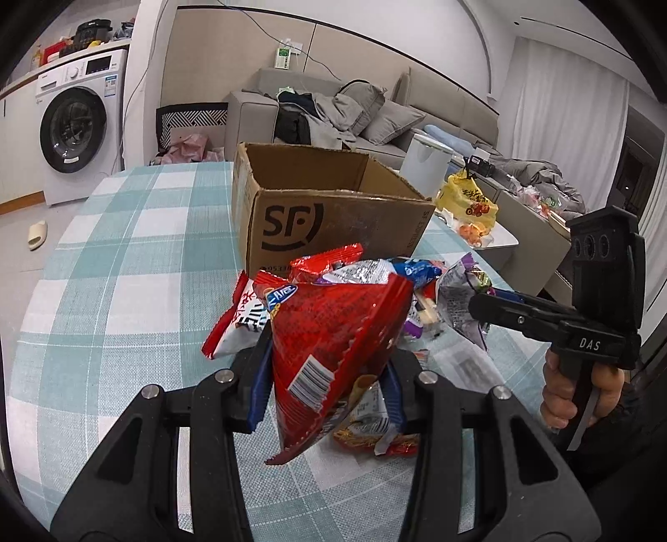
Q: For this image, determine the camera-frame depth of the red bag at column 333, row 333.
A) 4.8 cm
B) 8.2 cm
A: B
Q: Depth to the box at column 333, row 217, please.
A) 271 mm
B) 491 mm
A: A
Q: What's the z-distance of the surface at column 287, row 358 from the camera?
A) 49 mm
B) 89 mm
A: B
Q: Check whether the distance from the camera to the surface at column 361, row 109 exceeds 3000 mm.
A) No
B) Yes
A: A
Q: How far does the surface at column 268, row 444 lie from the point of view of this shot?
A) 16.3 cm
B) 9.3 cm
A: A
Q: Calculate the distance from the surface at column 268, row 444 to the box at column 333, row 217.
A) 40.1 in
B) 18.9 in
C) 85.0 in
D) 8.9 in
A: D
